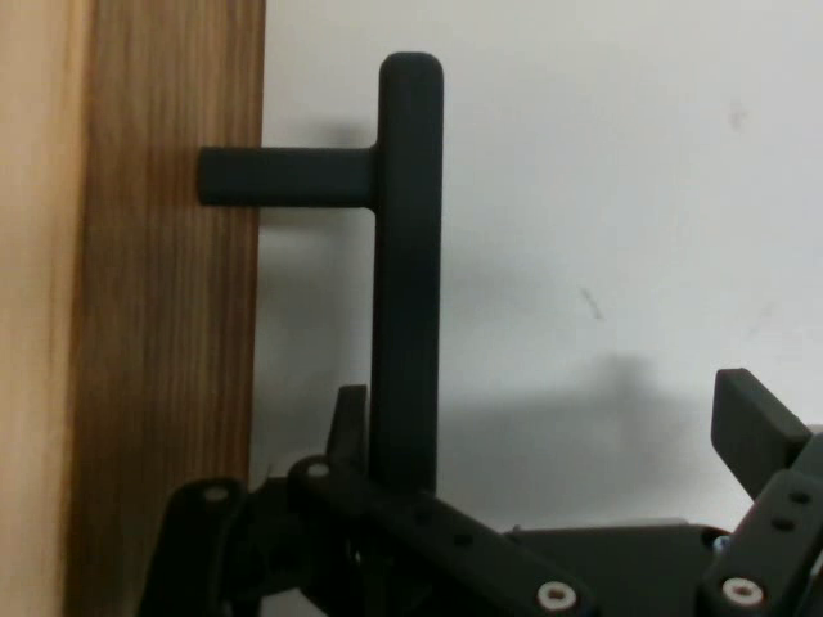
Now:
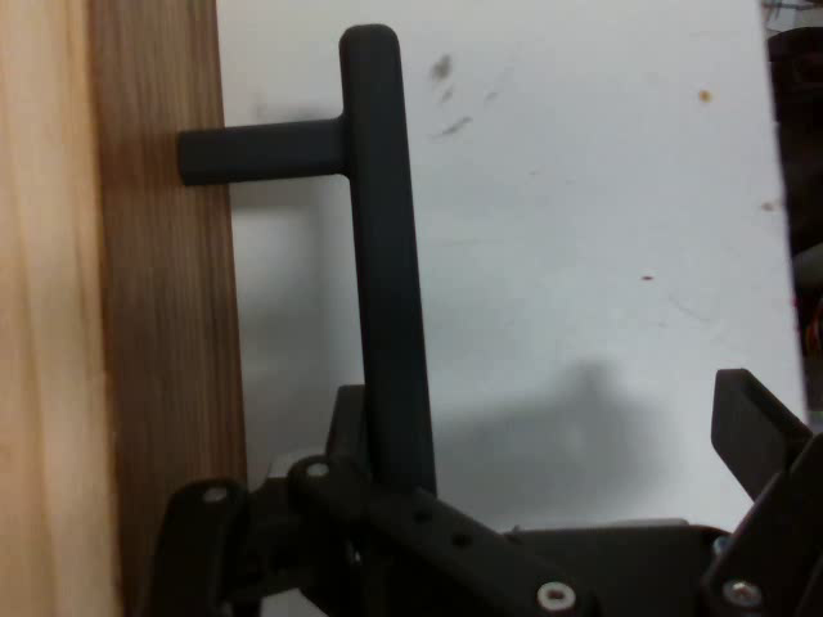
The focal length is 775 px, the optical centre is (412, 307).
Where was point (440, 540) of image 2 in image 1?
on the gripper
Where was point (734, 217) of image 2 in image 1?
out of view
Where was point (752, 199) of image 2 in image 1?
out of view
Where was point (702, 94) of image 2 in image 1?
out of view
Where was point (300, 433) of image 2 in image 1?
hidden
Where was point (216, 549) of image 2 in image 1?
on the gripper
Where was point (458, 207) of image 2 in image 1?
out of view
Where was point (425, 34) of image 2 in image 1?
out of view
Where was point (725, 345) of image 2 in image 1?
out of view
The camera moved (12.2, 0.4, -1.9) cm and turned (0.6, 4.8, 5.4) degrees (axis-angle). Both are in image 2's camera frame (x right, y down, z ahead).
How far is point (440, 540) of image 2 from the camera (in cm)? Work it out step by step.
In image 1: it moves with the camera, so can't triangulate
Depth by eye ≈ 10.8 cm
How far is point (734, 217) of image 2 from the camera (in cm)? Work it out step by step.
In image 1: out of view, so can't triangulate
Depth by eye ≈ 23.9 cm
